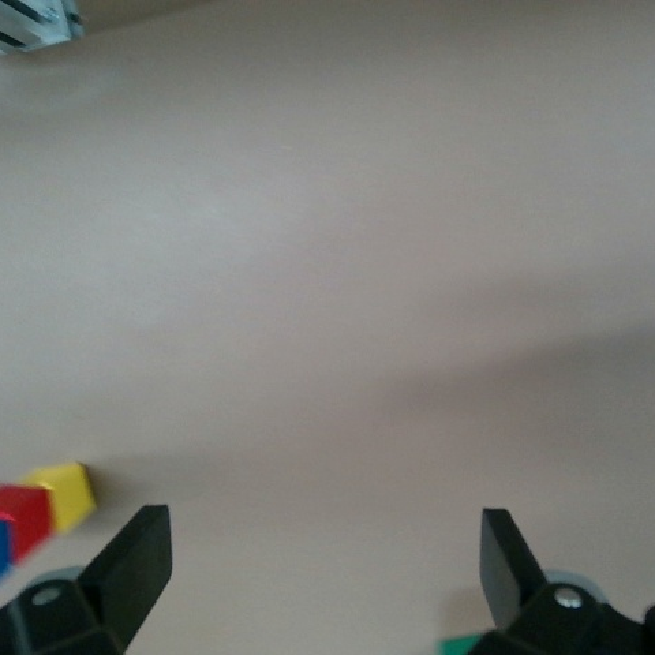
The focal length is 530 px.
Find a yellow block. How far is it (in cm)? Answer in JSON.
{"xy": [67, 481], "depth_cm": 50.5}
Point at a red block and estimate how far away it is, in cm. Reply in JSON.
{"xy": [18, 505], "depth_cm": 44.6}
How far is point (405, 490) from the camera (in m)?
0.51
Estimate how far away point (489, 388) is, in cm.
48.6
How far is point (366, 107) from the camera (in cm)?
44.9
